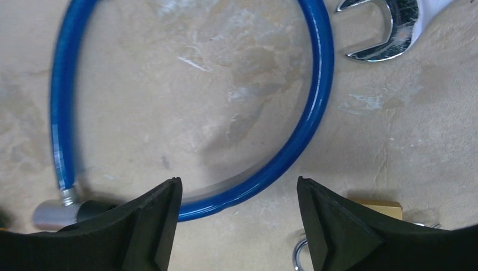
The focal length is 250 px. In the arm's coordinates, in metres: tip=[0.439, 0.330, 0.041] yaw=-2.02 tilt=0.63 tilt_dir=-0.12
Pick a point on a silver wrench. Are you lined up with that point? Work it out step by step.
Silver wrench: pixel (408, 14)
Going straight down, the gripper lands at: (248, 169)
Error right in the image ≈ 0.086 m
Error up in the image ≈ 0.094 m
Image right, in the arm's axes = (cos(yaw), sin(yaw)) = (cos(-2.02), sin(-2.02)) = (-0.434, -0.901)
Image up, in the arm's axes = (-sin(yaw), cos(yaw)) = (0.901, -0.434)
Move = error right × image right + error up × image up = 0.086 × (-0.434, -0.901) + 0.094 × (0.901, -0.434) = (0.047, -0.118) m
Target = tip + move = (0.439, 0.330) + (0.047, -0.118) = (0.486, 0.212) m
Length of the move = √(0.047² + (-0.118)²) = 0.127 m
Lined up (within 0.02 m)? 0.127 ≥ 0.02, so no
